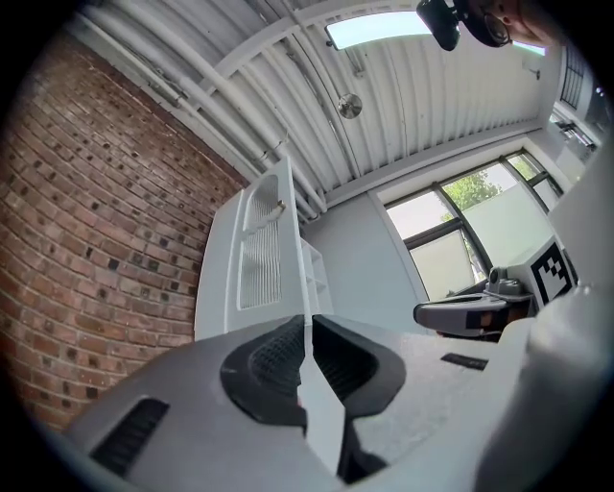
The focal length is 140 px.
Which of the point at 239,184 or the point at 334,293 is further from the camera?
the point at 334,293

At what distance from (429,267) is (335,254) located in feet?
3.96

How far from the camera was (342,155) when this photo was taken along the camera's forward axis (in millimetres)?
1629

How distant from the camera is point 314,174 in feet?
6.00

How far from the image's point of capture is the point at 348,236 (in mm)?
1772

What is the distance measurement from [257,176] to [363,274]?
4.880 feet

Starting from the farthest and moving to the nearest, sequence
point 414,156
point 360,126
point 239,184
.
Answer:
point 414,156 > point 360,126 > point 239,184

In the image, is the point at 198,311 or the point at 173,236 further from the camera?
the point at 173,236

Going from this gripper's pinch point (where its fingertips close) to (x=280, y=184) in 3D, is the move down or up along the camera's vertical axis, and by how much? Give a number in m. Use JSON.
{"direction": "up", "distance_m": 0.271}

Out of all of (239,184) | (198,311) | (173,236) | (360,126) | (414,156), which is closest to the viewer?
(198,311)

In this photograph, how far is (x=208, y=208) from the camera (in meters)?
0.81

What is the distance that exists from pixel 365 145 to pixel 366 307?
1.86 meters

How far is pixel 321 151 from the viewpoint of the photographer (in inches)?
61.00

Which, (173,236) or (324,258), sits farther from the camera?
(324,258)

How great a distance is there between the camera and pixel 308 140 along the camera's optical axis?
142.0 centimetres

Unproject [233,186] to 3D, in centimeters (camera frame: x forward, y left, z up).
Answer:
(110.2, 62.8, 48.0)

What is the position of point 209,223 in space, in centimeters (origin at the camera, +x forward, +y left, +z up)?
(78.8, 60.4, 12.5)

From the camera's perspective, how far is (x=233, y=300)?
0.41 meters

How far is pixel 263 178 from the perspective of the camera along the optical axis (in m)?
0.64

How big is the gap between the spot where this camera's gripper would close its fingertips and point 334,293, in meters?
1.57

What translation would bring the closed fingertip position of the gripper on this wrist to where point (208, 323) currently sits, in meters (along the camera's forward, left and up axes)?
(0.310, 0.362, -0.231)

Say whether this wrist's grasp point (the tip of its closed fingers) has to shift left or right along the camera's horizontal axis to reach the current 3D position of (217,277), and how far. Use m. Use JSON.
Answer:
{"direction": "left", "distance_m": 0.353}

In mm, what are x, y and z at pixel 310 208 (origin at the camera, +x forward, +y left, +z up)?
(1787, -28, 448)

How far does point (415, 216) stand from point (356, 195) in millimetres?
901

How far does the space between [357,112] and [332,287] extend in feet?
5.58

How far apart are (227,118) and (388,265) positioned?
6.404 feet

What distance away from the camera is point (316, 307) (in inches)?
38.50
